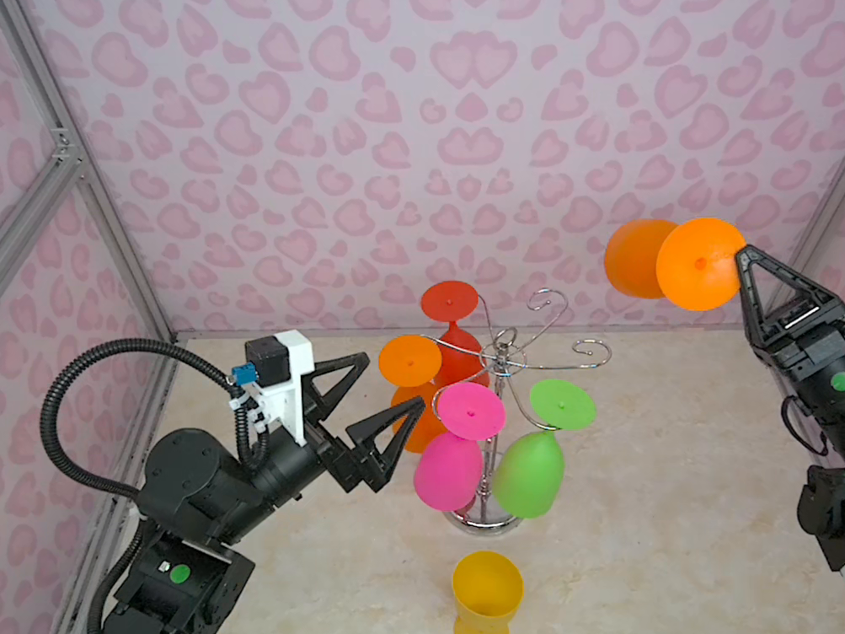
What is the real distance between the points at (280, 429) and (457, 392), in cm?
21.7
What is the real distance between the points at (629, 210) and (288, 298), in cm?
63.7
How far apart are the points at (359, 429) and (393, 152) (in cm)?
62.0
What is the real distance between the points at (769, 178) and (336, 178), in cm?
70.2
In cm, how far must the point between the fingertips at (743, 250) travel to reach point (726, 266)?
1.8
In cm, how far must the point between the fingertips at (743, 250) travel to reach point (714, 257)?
2.3
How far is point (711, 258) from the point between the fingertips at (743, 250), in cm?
2.5
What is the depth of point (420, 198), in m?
1.048
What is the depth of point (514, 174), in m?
1.023
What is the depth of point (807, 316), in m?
0.492
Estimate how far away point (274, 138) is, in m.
0.965
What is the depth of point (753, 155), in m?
0.991
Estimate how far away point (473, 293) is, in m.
0.820
